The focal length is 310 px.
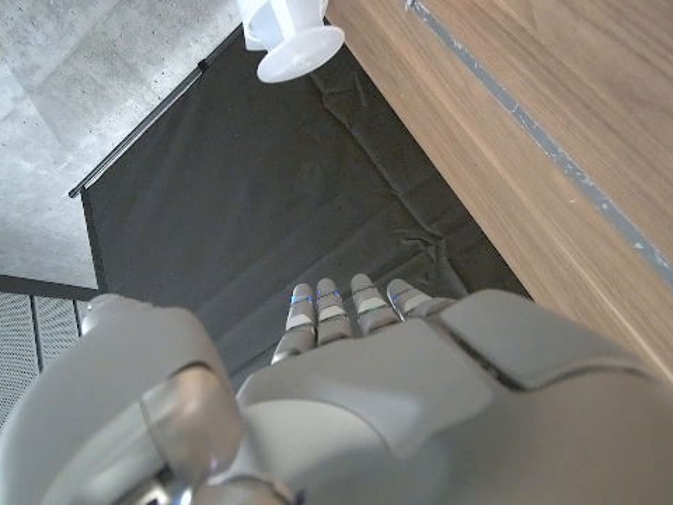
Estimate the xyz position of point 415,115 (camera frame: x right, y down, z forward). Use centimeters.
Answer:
(13.3, -22.0, 58.2)

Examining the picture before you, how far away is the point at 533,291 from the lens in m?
0.523

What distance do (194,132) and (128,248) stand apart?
1.162ft

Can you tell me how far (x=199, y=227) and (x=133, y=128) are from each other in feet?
1.594

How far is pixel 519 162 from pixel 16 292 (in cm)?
177.8

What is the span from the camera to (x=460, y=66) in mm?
387

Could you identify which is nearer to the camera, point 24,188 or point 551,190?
point 551,190

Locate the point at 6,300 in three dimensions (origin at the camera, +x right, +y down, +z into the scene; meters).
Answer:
(-1.379, 0.185, 1.102)

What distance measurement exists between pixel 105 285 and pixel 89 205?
0.283m

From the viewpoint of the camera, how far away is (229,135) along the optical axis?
31.28 inches

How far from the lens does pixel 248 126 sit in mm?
782

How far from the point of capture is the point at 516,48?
301 millimetres

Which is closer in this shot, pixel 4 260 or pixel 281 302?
pixel 281 302

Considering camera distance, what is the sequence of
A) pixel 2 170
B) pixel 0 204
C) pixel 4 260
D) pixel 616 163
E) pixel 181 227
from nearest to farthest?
pixel 616 163 → pixel 181 227 → pixel 2 170 → pixel 0 204 → pixel 4 260

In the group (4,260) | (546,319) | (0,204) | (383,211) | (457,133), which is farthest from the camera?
(4,260)

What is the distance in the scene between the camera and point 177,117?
87.1cm

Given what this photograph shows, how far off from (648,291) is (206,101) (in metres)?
0.933

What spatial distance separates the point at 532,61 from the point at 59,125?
1.163m

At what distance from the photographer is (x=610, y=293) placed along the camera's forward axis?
14.36 inches

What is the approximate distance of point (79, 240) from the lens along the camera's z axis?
3.992 feet

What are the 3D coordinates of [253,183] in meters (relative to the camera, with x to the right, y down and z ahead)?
(-0.205, -0.154, 0.735)

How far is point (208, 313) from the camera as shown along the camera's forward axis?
26.60 inches

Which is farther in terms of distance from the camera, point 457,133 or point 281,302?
point 281,302
